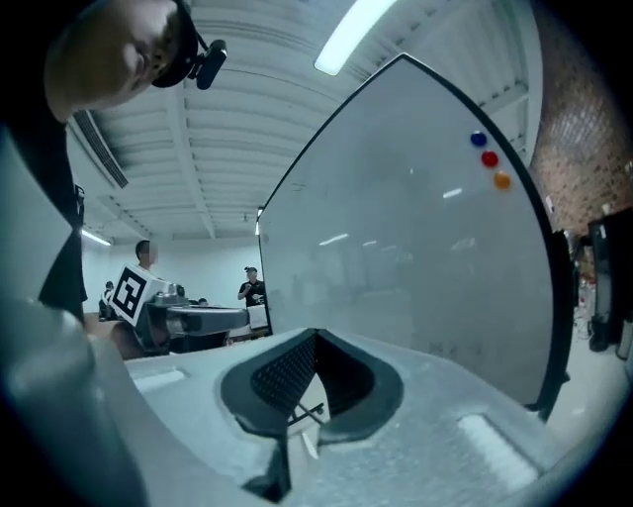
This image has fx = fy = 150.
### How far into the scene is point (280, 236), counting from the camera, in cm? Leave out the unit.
73.6

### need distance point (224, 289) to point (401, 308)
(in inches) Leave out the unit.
158.6

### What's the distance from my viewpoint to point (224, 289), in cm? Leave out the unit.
333.1

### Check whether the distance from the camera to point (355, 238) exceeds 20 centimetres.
Yes

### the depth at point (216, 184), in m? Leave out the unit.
2.033

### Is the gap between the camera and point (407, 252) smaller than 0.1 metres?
No

